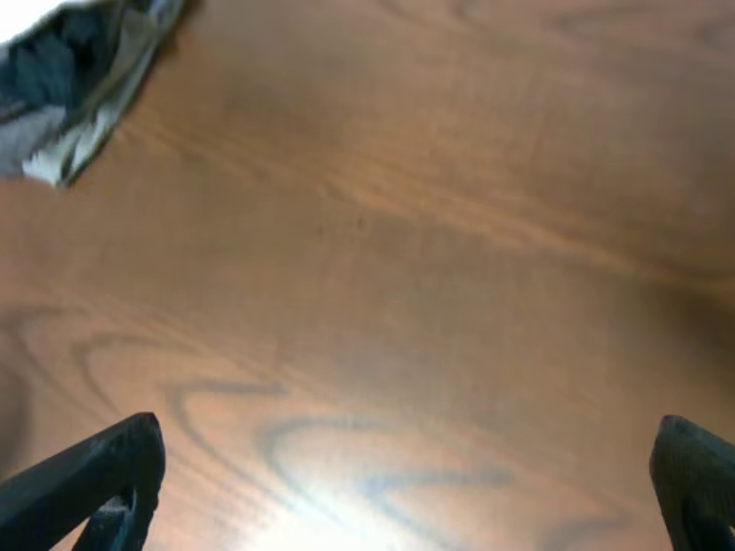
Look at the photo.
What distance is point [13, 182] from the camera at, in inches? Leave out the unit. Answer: 22.7
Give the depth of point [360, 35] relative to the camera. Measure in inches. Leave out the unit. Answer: 21.0
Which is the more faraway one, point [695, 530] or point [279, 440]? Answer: point [279, 440]
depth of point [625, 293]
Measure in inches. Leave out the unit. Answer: 15.2
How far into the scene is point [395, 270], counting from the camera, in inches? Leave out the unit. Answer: 17.3
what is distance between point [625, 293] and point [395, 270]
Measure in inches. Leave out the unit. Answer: 7.5
